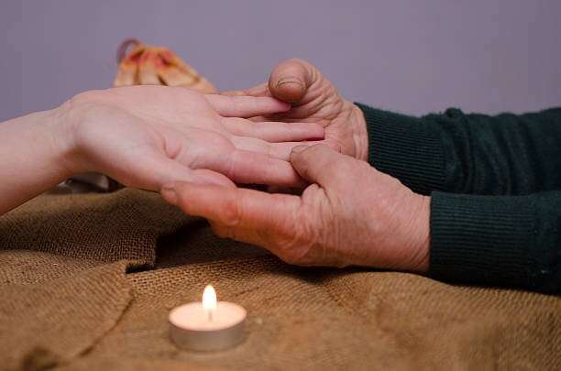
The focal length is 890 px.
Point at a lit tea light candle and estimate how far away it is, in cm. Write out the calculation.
Position in the image: (207, 323)
Edge pixels: (170, 328), (245, 320)
Size in pixels = √((245 - 170)² + (328 - 320)²) = 75 px
Actual size ≈ 3.8 cm
Depth = focal length · actual size / size in pixels = 890 · 3.8 / 75 = 45.1 cm
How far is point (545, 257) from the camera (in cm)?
51.7
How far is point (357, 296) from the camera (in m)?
0.505
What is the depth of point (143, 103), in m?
0.598
